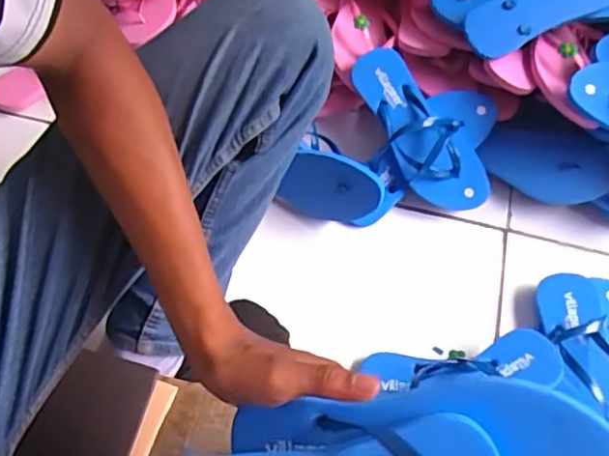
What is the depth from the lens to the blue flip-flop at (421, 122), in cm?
78.5
